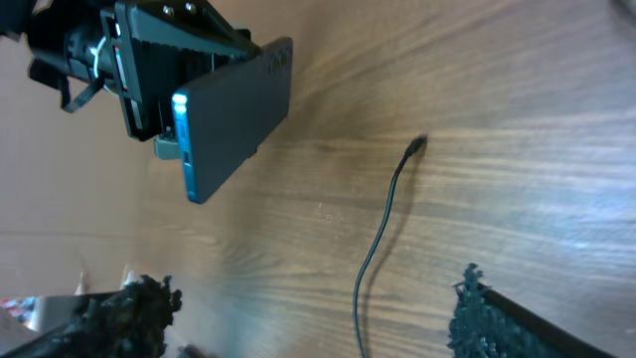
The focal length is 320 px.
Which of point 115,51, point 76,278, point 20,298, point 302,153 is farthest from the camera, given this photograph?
point 76,278

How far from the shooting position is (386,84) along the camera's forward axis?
365mm

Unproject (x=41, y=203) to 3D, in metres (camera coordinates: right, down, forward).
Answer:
(-0.660, 0.062, 0.771)

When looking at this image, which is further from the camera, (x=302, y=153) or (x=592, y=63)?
(x=302, y=153)

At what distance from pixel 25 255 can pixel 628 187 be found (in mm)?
1050

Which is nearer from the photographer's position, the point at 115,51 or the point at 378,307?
the point at 115,51

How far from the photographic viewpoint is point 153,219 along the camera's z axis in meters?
0.825

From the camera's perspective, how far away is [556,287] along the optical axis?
0.231m

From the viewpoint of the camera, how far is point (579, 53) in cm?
24.1

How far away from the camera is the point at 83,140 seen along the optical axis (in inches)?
32.66

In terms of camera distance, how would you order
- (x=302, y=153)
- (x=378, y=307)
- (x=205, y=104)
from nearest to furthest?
1. (x=205, y=104)
2. (x=378, y=307)
3. (x=302, y=153)

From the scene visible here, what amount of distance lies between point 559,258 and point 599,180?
61 mm

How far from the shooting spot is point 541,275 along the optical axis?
23.8 cm

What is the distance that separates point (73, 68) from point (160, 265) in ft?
1.959

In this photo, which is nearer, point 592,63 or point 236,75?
point 236,75

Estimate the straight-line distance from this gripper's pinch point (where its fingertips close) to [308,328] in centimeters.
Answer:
33.4

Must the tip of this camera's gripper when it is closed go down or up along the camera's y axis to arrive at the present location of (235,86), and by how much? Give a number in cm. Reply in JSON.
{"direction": "up", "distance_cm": 9.4}

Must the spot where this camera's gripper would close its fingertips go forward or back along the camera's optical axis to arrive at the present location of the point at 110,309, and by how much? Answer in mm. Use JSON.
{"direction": "back", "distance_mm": 25}

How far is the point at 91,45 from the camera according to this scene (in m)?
0.250

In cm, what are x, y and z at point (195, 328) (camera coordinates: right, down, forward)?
(-22.2, 27.9, 59.4)

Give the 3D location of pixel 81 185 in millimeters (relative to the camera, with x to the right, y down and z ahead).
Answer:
(-603, 20, 829)

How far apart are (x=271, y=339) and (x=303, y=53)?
1.348ft

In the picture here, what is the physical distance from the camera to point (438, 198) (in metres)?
0.302

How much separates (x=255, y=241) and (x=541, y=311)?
36.8 cm

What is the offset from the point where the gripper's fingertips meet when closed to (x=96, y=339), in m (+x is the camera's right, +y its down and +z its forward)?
(-0.043, -0.003, -0.031)

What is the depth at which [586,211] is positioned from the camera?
225 millimetres

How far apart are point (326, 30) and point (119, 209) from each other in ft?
2.514
